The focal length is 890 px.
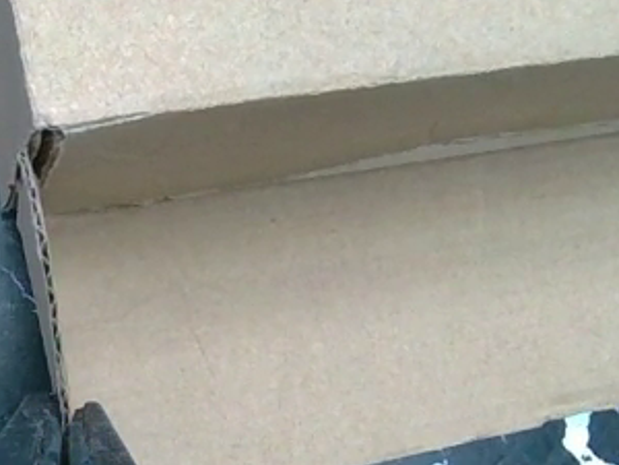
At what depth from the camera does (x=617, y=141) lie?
22.4cm

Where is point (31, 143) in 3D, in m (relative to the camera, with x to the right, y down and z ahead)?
(-0.041, -0.014, 0.129)

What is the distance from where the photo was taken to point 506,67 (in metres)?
0.15

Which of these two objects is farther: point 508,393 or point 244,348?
point 508,393

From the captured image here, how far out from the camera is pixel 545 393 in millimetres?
209

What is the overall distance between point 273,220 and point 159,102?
0.212 ft

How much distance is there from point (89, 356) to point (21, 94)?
0.06 m

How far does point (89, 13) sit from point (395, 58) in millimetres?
46

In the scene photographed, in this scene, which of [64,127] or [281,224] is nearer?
[64,127]

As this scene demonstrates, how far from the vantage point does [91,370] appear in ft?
0.57

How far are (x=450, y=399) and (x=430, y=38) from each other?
0.285 ft

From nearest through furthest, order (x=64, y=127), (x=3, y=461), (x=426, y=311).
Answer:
(x=3, y=461), (x=64, y=127), (x=426, y=311)

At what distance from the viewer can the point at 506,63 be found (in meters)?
0.15

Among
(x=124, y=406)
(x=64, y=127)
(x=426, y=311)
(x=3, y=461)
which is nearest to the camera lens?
(x=3, y=461)

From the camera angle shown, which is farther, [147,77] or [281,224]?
[281,224]

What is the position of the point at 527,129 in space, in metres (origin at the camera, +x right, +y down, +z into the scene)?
(0.043, -0.021, 0.203)

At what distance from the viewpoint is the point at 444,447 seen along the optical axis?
20.0 centimetres

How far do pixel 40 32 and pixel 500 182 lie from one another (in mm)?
117

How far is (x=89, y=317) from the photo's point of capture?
0.569 ft

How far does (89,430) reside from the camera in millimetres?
120

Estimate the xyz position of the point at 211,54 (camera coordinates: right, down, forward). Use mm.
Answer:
(-14, -25, 131)

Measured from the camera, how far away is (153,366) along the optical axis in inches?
6.99
